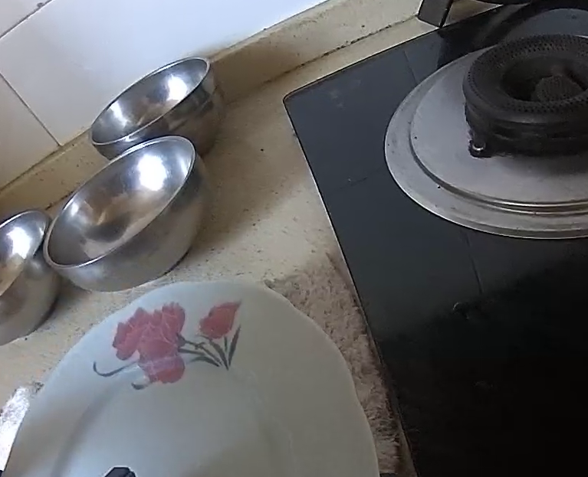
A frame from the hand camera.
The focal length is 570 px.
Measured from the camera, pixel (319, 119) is 40 centimeters away.
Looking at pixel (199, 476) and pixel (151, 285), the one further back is pixel (151, 285).
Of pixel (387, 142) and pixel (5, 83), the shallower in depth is pixel (387, 142).
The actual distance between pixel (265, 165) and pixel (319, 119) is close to 5 centimeters.
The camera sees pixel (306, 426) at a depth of 13 centimeters.
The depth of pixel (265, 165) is 39 centimeters.
